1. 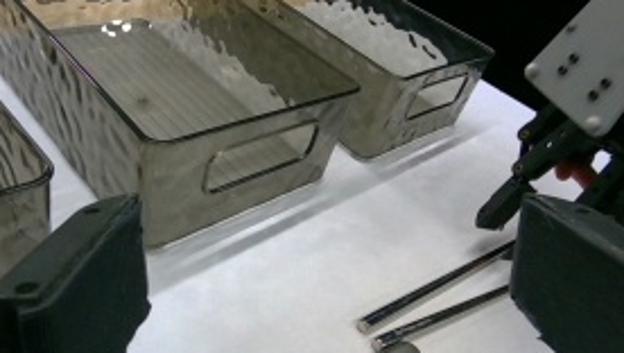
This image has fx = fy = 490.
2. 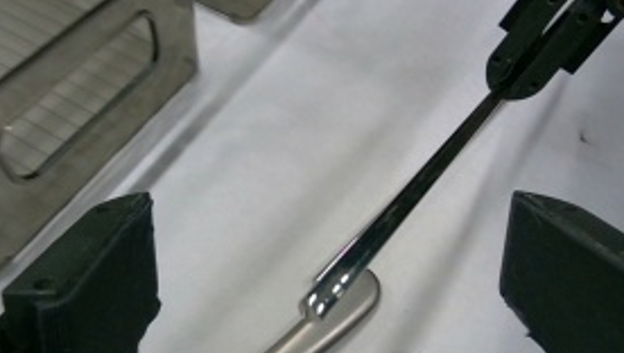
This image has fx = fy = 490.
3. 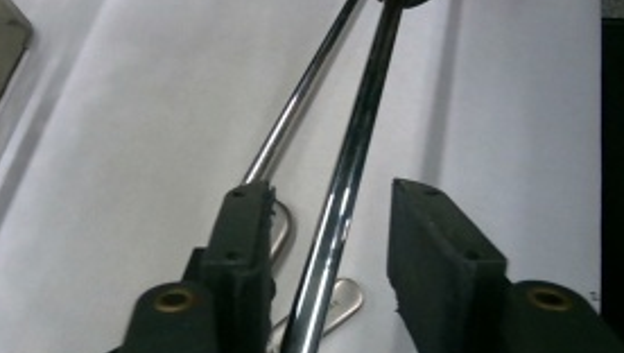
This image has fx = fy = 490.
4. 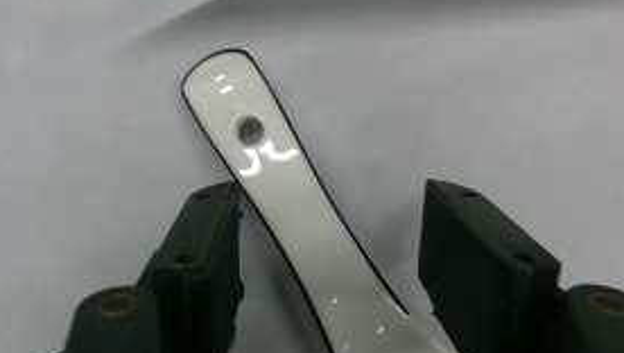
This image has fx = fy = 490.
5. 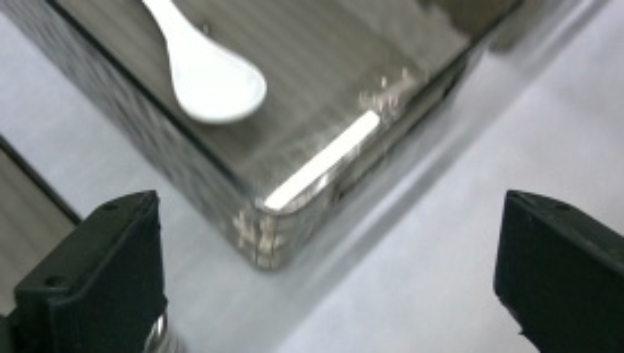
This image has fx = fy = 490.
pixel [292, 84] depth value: 26.8 centimetres
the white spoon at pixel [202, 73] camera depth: 24.5 centimetres
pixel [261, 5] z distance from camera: 29.1 centimetres
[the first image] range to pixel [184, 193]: 25.2 centimetres
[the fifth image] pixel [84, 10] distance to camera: 27.5 centimetres
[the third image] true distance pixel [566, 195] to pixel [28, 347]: 19.8 centimetres
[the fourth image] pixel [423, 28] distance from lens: 11.5 centimetres
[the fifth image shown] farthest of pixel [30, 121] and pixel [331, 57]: pixel [331, 57]
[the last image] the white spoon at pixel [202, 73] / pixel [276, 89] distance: 4.2 centimetres
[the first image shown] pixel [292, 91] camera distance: 35.8 centimetres
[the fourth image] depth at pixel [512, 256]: 6.8 centimetres
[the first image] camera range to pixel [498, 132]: 50.0 centimetres
